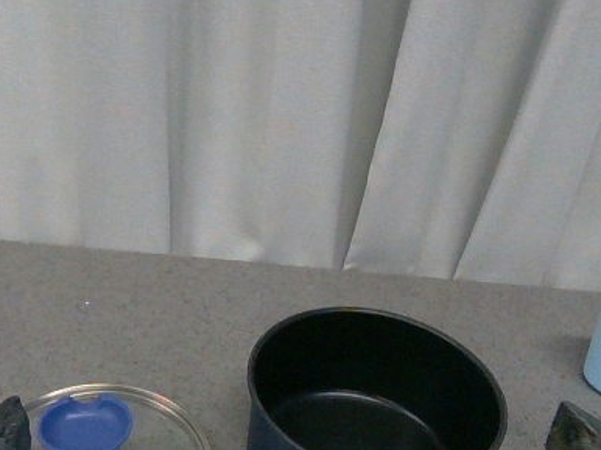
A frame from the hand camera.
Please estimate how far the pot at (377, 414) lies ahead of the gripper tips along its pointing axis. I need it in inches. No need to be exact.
About 12 in.
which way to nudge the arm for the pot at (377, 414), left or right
right
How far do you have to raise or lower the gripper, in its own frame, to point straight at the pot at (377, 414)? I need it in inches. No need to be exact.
Down 10 in.
